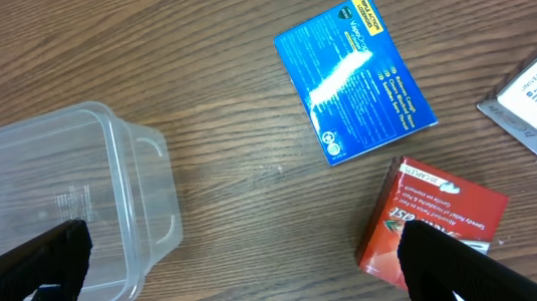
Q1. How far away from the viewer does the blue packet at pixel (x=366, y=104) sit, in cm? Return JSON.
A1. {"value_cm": 24.1}

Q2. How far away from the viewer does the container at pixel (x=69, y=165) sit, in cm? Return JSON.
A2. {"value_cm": 33.0}

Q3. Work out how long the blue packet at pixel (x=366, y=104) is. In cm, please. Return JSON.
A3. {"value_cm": 11.0}

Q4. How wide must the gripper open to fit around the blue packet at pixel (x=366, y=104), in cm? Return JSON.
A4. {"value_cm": 7.8}

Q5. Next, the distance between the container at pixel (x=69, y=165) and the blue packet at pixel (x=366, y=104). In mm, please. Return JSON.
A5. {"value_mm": 288}

